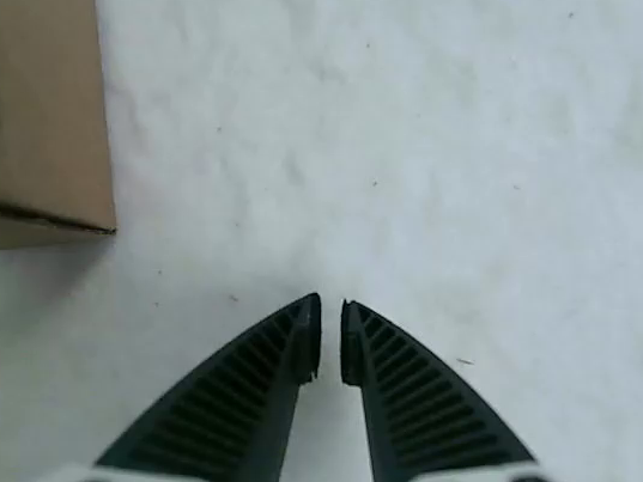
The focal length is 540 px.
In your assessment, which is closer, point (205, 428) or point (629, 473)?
point (205, 428)

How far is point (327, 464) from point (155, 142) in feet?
0.396

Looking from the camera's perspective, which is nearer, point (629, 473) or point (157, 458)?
point (157, 458)

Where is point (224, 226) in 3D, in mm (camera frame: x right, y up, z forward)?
(-32, 5, 181)

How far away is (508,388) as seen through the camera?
0.170 m

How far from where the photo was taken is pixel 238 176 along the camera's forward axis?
186 mm

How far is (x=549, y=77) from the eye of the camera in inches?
7.24

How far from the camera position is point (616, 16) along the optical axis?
0.598 ft

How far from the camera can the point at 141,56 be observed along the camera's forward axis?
193 millimetres

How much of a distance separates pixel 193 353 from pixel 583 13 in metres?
0.177

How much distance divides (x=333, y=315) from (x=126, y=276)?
0.070 metres

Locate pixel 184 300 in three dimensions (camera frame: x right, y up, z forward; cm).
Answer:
(-4.5, -2.0, 18.1)

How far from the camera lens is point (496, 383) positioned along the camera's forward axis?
0.172 meters

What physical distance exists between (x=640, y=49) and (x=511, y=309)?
0.328 feet

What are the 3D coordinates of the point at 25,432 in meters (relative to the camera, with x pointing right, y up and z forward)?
(-0.093, -0.060, 0.175)

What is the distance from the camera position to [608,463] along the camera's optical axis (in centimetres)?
16.5

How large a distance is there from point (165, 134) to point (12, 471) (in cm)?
11.8

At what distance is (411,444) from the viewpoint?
91 millimetres

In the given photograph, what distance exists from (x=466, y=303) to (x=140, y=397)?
110mm

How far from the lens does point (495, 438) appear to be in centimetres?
9.1
